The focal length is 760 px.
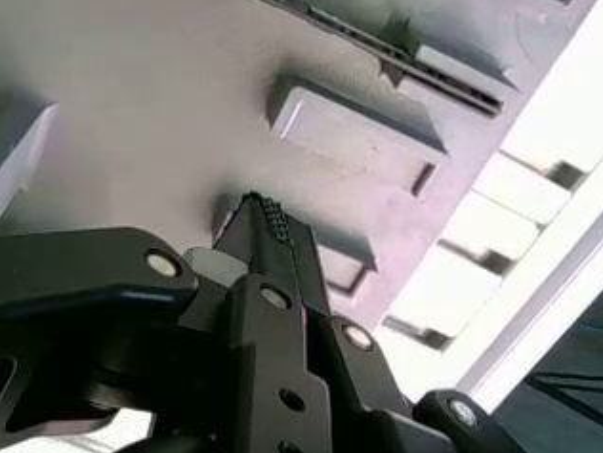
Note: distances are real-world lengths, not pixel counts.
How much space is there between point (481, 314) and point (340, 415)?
204mm

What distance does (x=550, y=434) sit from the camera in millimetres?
1440

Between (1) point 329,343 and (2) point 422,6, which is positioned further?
(2) point 422,6

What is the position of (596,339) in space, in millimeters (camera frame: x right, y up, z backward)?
(504, -196, -1354)

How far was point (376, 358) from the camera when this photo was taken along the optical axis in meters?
0.13

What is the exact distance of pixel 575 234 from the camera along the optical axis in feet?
0.95

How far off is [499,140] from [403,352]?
3.73 inches

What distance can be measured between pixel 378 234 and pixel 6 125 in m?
0.13

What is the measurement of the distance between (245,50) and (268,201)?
8.8cm

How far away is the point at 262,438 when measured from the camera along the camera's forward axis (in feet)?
0.28

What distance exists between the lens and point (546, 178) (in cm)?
28.1

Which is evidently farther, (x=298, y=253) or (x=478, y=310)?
(x=478, y=310)

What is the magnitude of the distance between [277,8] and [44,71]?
0.08m

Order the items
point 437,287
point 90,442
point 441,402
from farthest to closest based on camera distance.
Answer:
1. point 90,442
2. point 437,287
3. point 441,402

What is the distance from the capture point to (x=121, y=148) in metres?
0.26

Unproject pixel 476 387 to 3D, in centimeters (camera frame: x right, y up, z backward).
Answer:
(7.2, -6.7, -32.2)

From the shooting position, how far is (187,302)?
11.6cm

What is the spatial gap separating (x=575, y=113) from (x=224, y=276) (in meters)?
0.17

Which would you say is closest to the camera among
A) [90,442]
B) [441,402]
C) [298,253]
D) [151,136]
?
[441,402]

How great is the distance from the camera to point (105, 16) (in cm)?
23.7

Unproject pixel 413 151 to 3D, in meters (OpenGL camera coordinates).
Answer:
(0.035, 0.023, -0.253)

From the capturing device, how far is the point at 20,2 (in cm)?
23.3

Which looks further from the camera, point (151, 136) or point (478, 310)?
point (478, 310)
